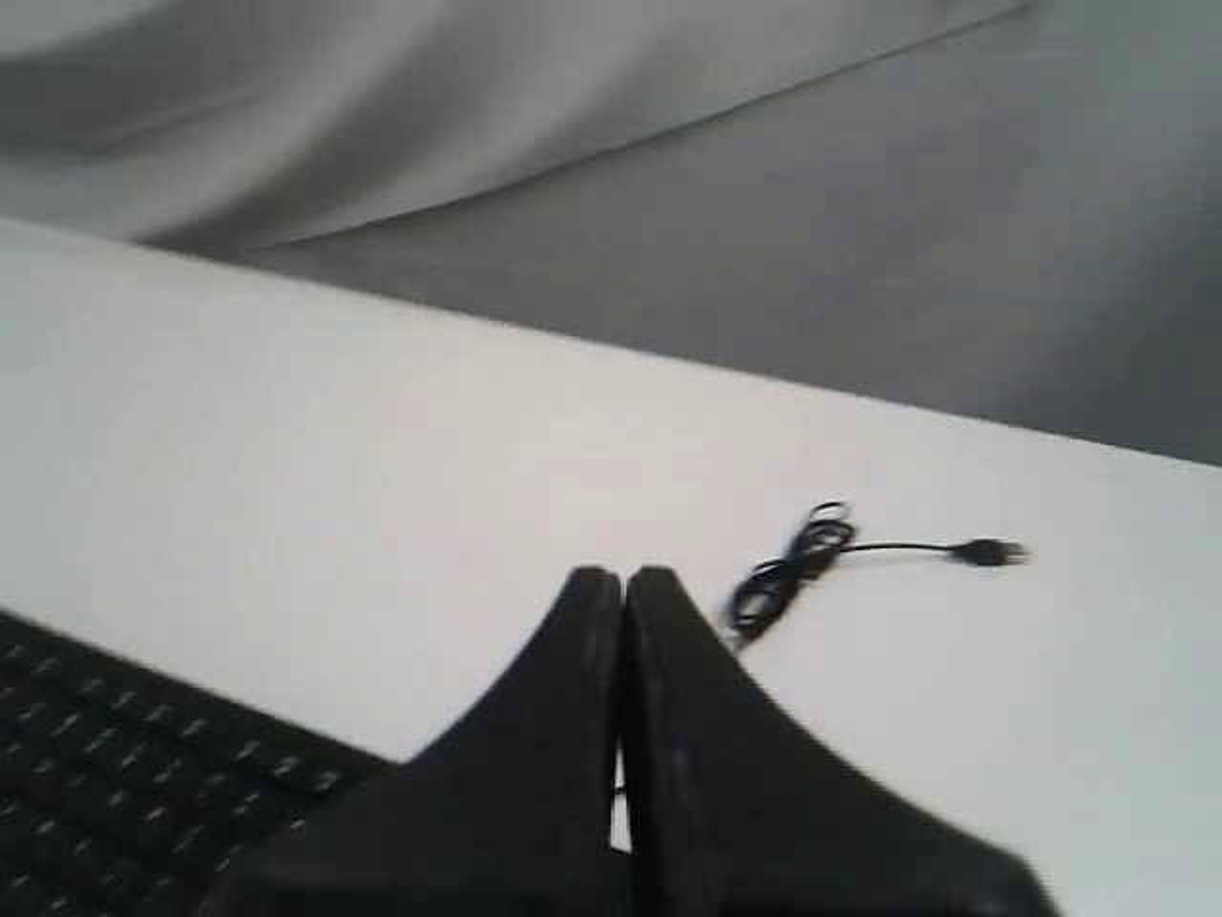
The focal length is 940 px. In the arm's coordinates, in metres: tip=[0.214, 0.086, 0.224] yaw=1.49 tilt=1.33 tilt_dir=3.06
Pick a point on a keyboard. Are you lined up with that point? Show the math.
Keyboard: at (142, 778)
Spot straight below the gripper: below the image
Gap right in the image ~ -0.179 m
Gap up in the image ~ 0.146 m
Image right, in the arm's axes = (cos(yaw), sin(yaw)) = (cos(1.49), sin(1.49)) = (0.081, 0.997)
Image up, in the arm's axes = (-sin(yaw), cos(yaw)) = (-0.997, 0.081)
Move = gap right * image right + gap up * image up = -0.179 * (0.081, 0.997) + 0.146 * (-0.997, 0.081) = (-0.160, -0.167) m
Target = tip + move = (0.214, 0.086) + (-0.160, -0.167) = (0.054, -0.081) m
Length of the move = sqrt((-0.160)**2 + (-0.167)**2) = 0.231 m
Lined up (within 0.02 m)? 0.231 >= 0.02, so no
